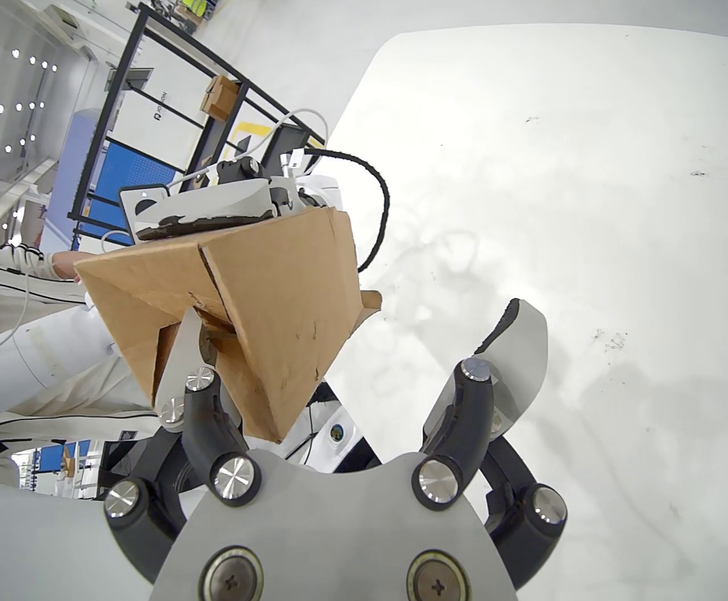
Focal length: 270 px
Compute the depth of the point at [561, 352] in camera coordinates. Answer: Around 10 inches.
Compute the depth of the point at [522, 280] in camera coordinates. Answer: Around 12 inches.
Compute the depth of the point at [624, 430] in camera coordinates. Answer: Around 8 inches.
